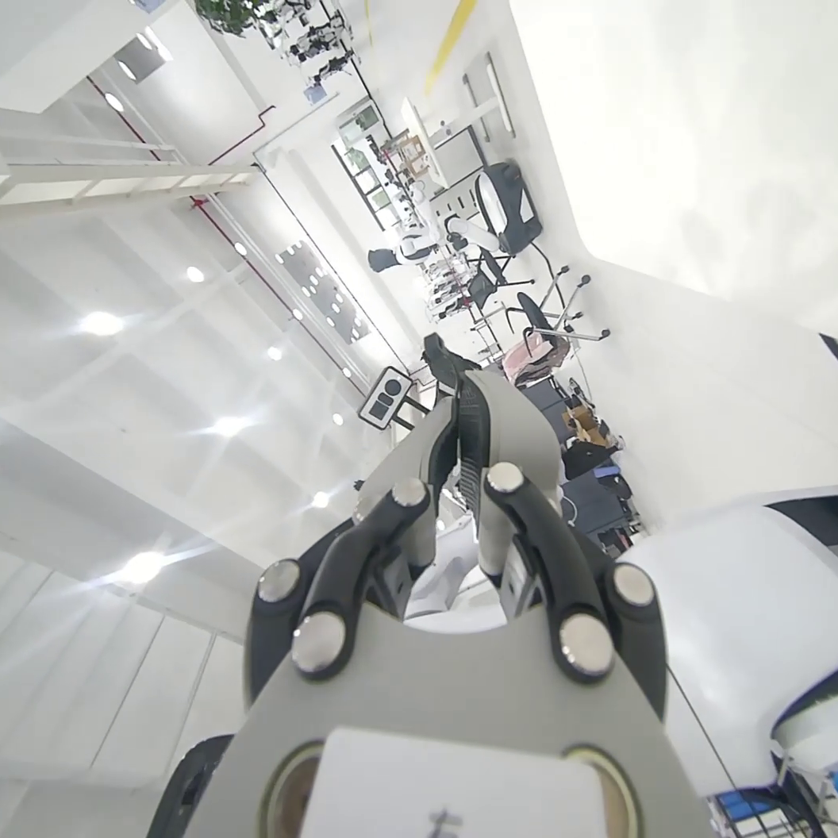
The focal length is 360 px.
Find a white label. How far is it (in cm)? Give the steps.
Pixel: (376, 784)
Endpoints: (315, 783), (599, 783)
Size in the image = 599 − 315 = 284 px
True size ≈ 3.6 cm
Distance from the camera = focal length × true size / size in the image = 360 × 3.6 / 284 = 4.6 cm
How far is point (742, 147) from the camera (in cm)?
29.3
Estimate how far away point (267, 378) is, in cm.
604.1
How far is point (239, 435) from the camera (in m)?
5.186
